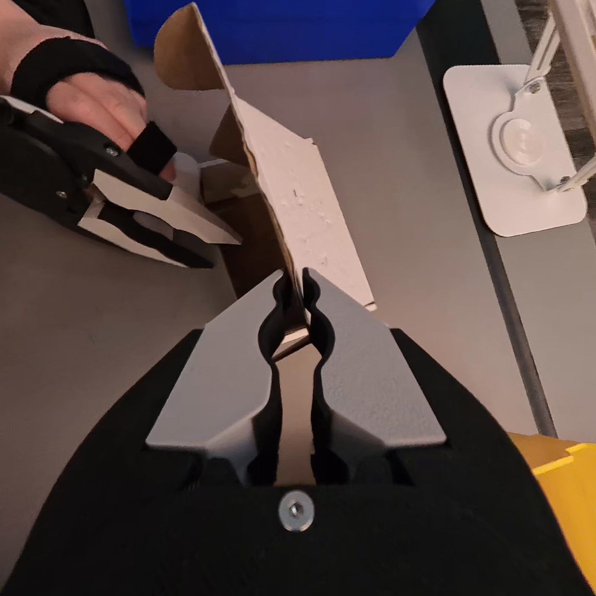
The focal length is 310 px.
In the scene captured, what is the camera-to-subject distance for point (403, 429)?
6.6 cm

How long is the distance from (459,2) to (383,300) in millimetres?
426

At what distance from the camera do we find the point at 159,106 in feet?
0.970

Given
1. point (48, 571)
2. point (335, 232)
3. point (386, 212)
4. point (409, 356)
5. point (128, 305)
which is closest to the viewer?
point (48, 571)

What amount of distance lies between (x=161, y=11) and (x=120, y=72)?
9.0 cm

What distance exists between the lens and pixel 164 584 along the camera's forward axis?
1.69 inches

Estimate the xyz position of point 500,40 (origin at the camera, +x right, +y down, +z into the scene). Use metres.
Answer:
(0.276, -0.350, 0.412)

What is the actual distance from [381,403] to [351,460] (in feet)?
0.050

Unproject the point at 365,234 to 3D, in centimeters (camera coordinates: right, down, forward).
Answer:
(7.2, -6.7, 32.4)

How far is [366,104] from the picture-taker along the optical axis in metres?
0.349

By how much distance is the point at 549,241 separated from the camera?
38.0 centimetres

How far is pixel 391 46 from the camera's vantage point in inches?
13.60

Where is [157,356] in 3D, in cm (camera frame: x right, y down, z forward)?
(-11.9, 5.0, 26.3)

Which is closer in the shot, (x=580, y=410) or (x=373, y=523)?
(x=373, y=523)

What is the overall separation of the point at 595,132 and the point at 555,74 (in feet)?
6.241

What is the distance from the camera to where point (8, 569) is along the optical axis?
0.219m

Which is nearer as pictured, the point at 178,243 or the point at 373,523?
the point at 373,523

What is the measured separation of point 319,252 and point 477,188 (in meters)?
0.304

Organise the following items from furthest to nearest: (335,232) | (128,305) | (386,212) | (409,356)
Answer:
(386,212), (128,305), (335,232), (409,356)

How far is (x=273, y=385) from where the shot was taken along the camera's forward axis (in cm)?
7.8

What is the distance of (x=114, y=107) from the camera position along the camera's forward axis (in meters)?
0.185

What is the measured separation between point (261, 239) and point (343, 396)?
0.214 metres
